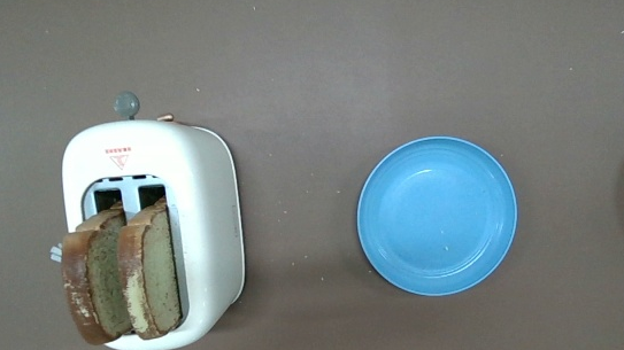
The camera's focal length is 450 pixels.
Query: What's the actual width across the blue plate?
A: 19.8cm B: 6.8cm C: 11.6cm
Result: A
